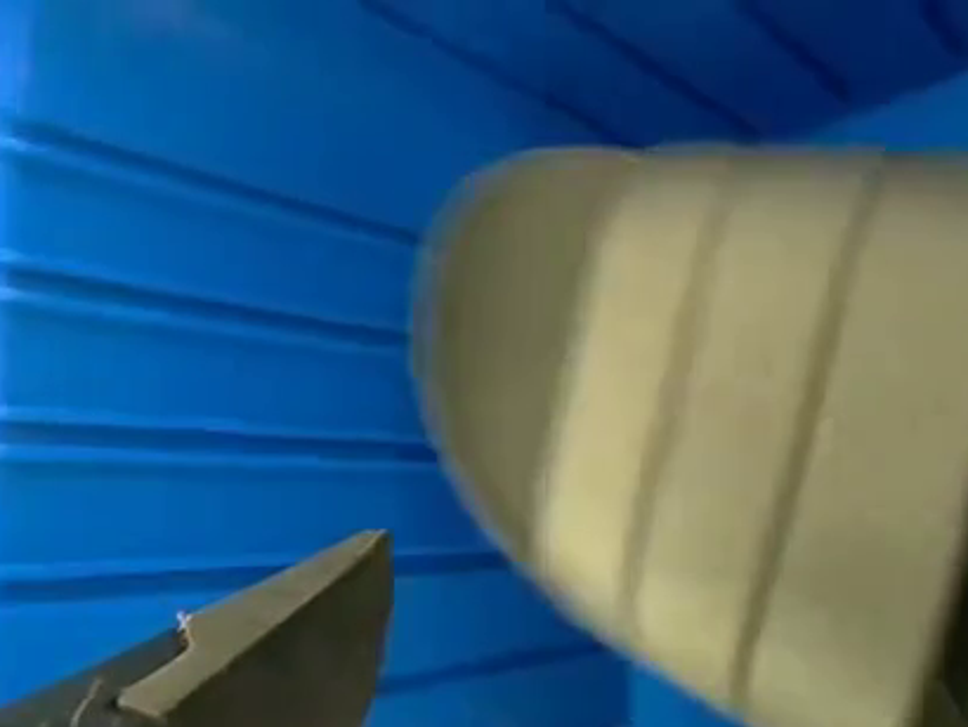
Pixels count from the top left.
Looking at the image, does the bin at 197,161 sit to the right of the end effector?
no
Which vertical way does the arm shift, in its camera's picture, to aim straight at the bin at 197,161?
up
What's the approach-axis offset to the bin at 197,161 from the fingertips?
approx. 9.2 centimetres
